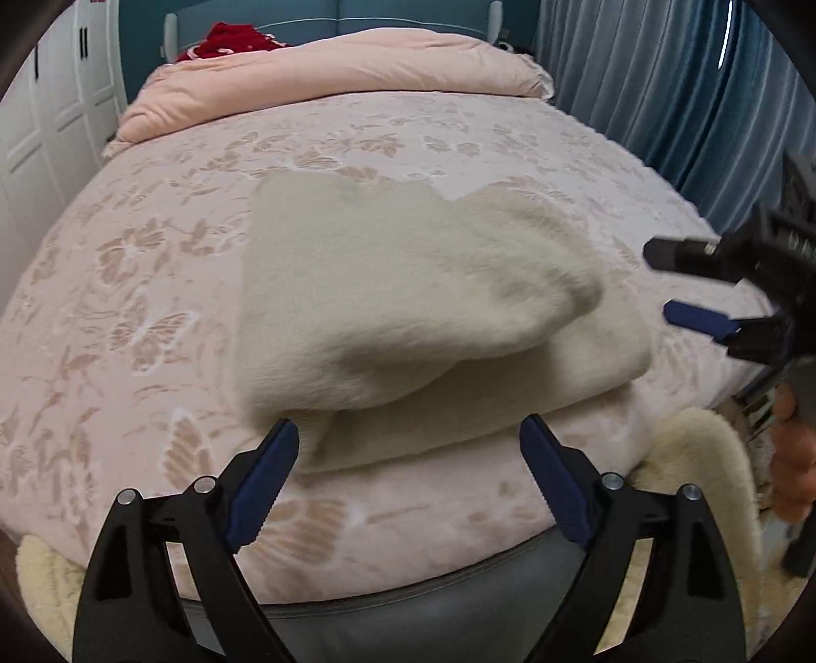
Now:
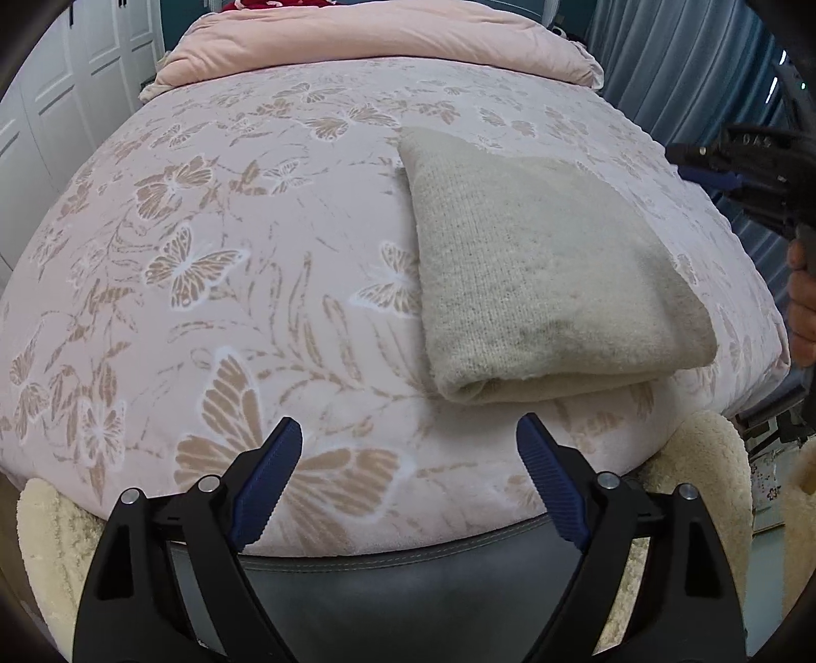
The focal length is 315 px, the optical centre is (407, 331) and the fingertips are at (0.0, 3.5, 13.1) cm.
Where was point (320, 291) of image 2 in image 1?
[262, 350]
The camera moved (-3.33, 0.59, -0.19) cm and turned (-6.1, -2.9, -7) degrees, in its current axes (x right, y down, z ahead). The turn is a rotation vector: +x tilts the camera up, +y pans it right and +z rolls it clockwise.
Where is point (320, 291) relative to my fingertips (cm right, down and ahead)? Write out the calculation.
Match in image 1: (262, 350)
Lens distortion: too large to triangulate
Estimated depth ≈ 23.0 cm
Right of the camera ≈ -6.6 cm
Down from the camera ≈ -3.0 cm
From the fingertips = (right, down, depth) − fingertips = (-6.6, -3.0, 23.0) − (0.0, 3.5, 13.1) = (-6.6, -6.5, 9.9) cm
Would closing now pinch that exact spot? no
